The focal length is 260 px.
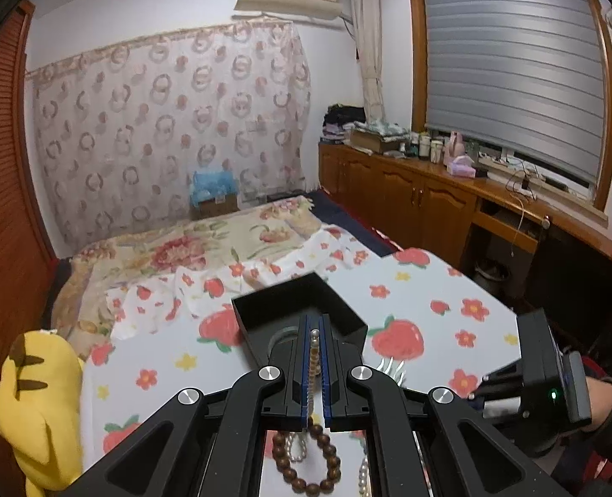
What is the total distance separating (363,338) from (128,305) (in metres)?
0.763

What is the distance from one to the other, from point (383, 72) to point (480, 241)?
63.76 inches

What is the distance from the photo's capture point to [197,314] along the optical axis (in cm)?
72.8

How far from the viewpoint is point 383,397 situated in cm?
6.5

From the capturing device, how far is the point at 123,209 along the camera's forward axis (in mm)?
1670

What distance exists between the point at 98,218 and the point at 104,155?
0.499 metres

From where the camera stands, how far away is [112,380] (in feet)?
0.842

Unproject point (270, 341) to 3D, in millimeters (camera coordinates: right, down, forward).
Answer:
(-49, 128, 339)

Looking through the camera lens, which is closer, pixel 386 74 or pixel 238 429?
pixel 238 429

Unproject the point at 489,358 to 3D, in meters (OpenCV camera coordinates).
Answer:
(0.263, 0.157, 0.280)

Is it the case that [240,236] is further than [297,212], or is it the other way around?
[297,212]

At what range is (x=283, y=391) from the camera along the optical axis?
73 millimetres

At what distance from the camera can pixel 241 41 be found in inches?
59.69

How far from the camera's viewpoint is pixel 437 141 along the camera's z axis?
1512 millimetres

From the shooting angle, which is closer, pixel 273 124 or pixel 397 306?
pixel 397 306

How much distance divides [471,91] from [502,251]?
44.00 inches

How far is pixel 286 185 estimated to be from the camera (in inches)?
88.70

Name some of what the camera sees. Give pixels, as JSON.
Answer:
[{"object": "pearl strand", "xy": [314, 352]}]
